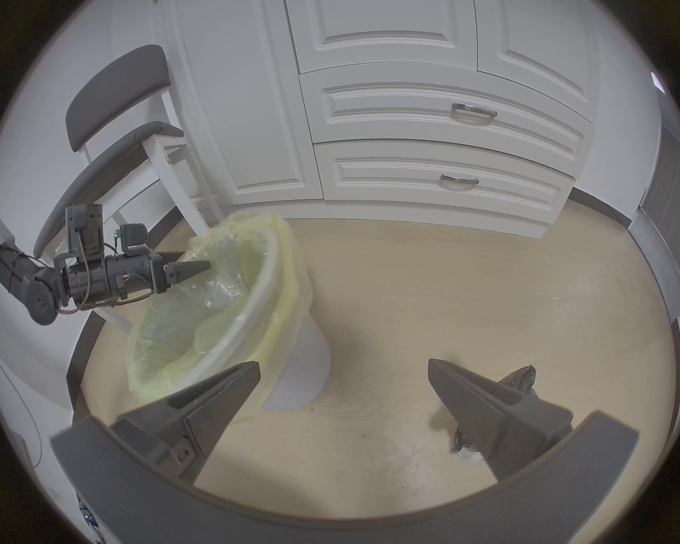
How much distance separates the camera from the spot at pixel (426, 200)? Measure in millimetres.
Roughly 494 millimetres.
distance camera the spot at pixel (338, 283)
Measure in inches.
18.1 inches, roughly.
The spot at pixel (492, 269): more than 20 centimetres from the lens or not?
Yes.
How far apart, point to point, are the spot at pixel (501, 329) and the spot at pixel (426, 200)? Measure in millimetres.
Roughly 397 millimetres in a straight line.
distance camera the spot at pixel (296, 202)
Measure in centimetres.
That's 61.4 centimetres.
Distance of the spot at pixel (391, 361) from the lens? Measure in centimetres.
32.4 centimetres, roughly.
